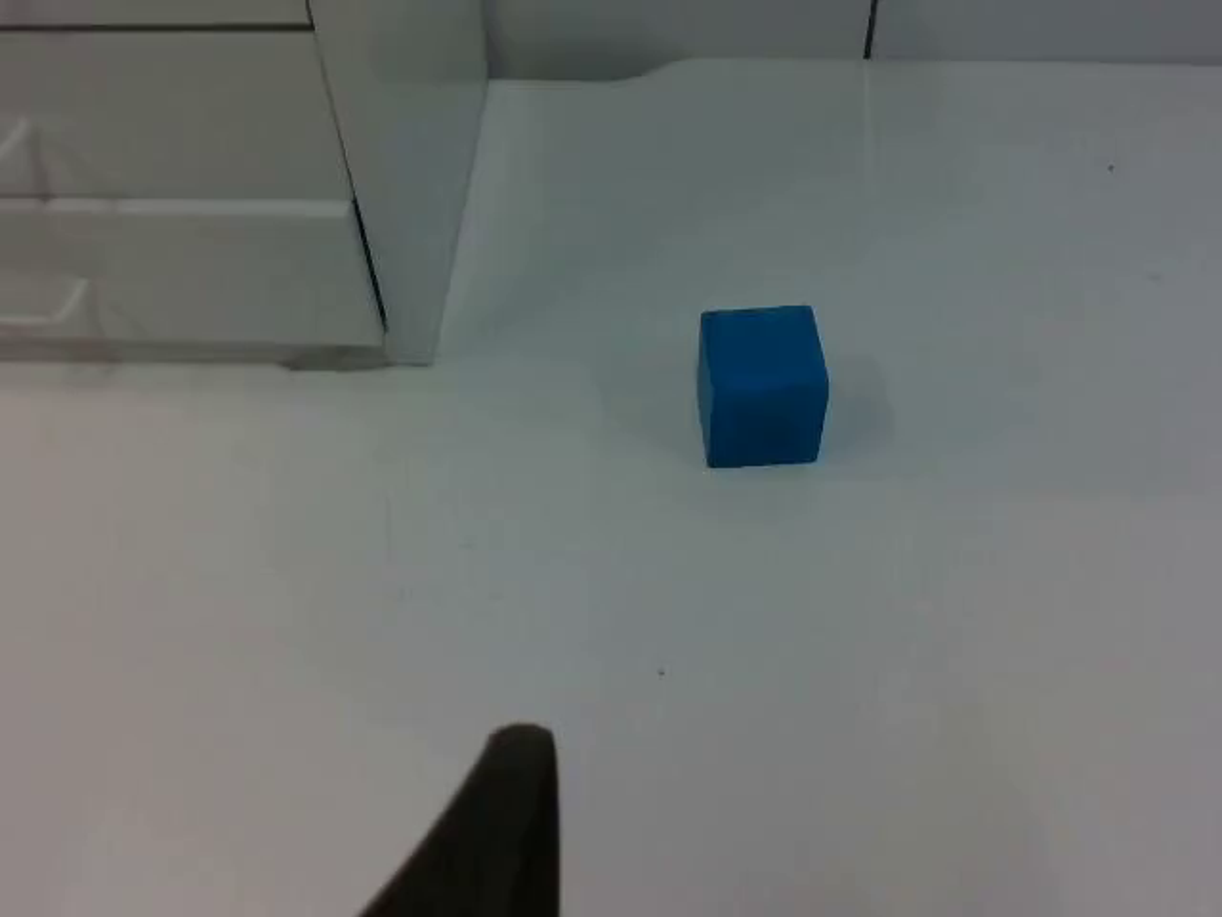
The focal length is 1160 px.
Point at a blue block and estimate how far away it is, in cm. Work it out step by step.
Position in the image: (764, 384)
Edges: (758, 308), (767, 467)
Size in the image = sqrt((767 - 758)**2 + (467 - 308)**2) = 159 px
Real size ~ 6.9 cm
Distance = focal length * real size / size in the image = 1160 * 6.9 / 159 = 50.3 cm
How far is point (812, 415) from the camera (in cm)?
48.9
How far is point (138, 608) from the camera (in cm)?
47.5
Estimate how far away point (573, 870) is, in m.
0.398
